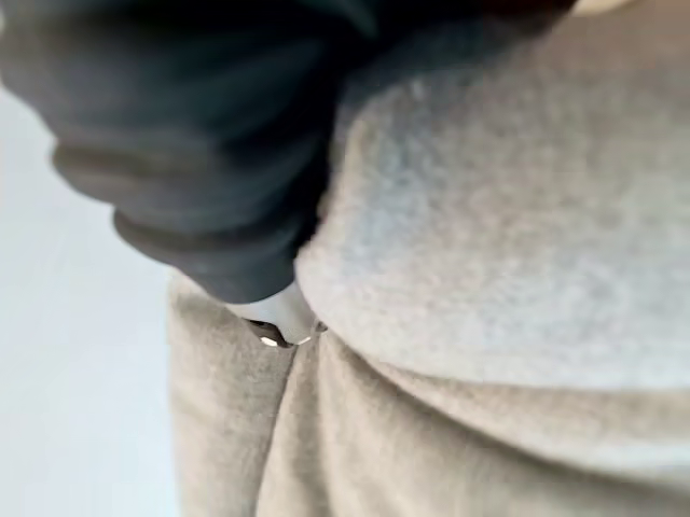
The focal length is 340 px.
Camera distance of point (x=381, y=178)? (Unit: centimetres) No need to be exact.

6 centimetres.

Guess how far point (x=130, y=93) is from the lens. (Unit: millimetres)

Maybe 64 millimetres.

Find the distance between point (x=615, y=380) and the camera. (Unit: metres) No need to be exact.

I'd say 0.06 metres.

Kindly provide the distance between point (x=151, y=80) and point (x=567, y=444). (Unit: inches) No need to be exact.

About 4 inches apart.

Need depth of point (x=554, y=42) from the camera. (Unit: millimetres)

Approximately 66 millimetres.

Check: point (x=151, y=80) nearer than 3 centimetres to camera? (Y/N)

N

